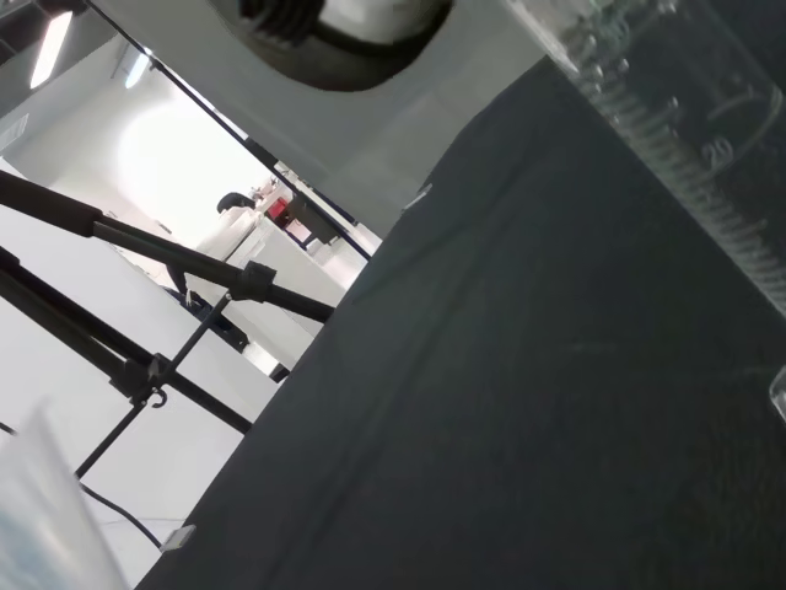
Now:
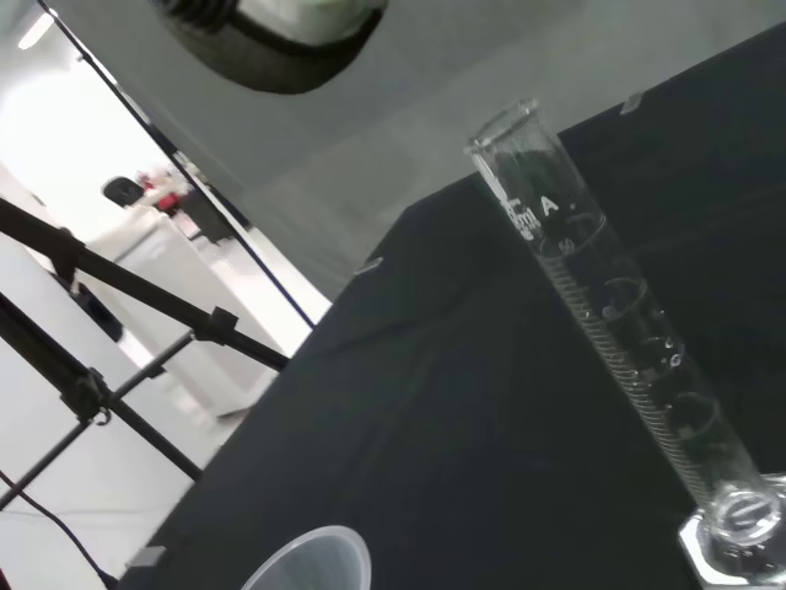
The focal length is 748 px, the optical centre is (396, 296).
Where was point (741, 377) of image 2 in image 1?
out of view
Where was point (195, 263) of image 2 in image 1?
[295, 256]
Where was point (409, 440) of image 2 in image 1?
[432, 358]
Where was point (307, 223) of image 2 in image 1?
[393, 193]
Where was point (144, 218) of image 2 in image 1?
[241, 219]
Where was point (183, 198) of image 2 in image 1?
[290, 204]
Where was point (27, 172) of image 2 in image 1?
[150, 203]
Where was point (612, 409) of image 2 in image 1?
[674, 255]
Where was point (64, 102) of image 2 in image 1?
[173, 131]
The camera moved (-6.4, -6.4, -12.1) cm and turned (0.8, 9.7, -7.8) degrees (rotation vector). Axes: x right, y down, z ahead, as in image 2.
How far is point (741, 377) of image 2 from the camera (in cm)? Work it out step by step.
In image 1: out of view, so can't triangulate
Estimated depth: about 38.4 cm
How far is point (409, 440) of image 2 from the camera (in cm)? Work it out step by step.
In image 1: (432, 358)
Lens distortion: small
Corrected for the turn = (432, 358) rotated by (-0.8, -9.7, 7.8) degrees = (296, 365)
Disparity in x = 296 - 409 = -113 px
Pixels from centre = 296 - 396 = -100 px
Depth = (focal length * move right - pixels from centre * move ahead) / disparity = (748 * (-6.4) - (-100) * (-12.1)) / (-113) = (-4787.2 - 1210) / (-113) = -5997.2 / (-113) = 53.1 cm
